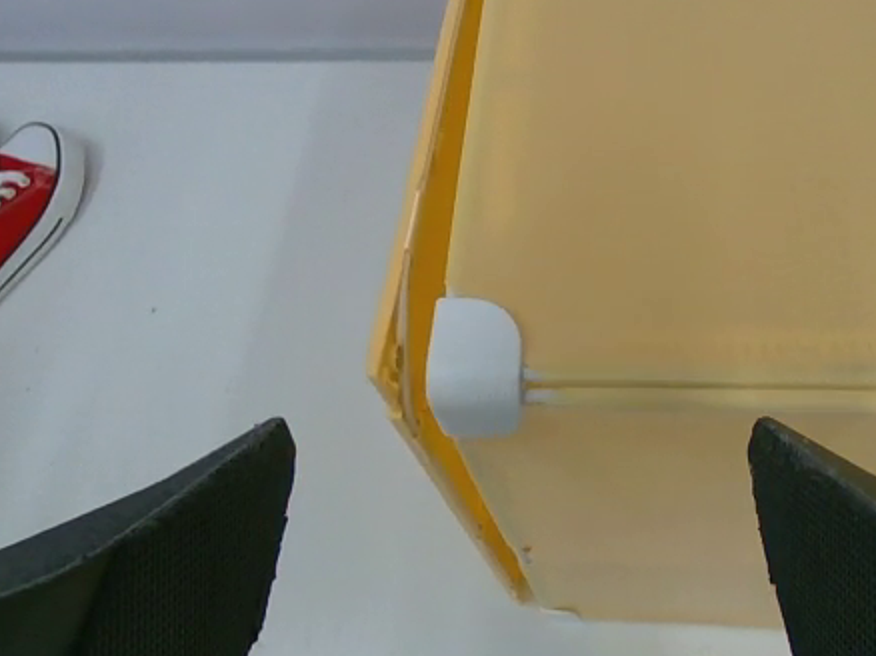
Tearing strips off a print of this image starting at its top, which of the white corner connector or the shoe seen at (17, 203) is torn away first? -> The shoe.
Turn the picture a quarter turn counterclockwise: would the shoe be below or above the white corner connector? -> Below.
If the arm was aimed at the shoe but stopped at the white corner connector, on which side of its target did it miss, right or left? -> Right.
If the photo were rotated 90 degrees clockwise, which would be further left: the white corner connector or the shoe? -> The white corner connector.
